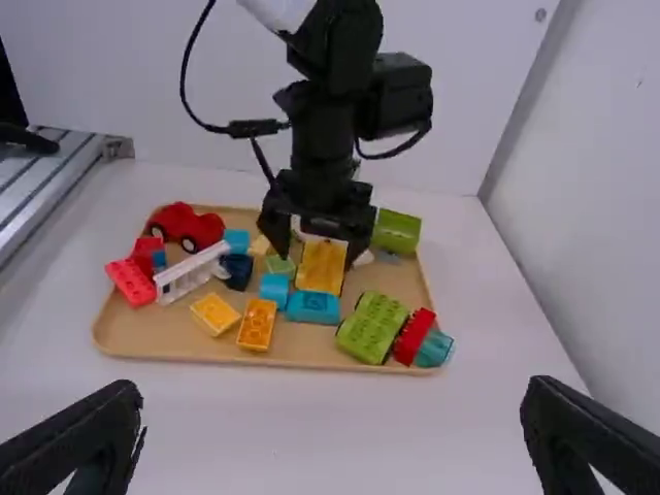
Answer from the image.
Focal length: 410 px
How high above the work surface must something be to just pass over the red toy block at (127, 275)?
0.030 meters

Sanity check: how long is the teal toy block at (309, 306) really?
0.060 meters

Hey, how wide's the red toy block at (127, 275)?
0.029 meters

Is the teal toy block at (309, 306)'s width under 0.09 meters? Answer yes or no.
yes

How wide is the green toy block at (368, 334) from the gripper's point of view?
0.054 meters

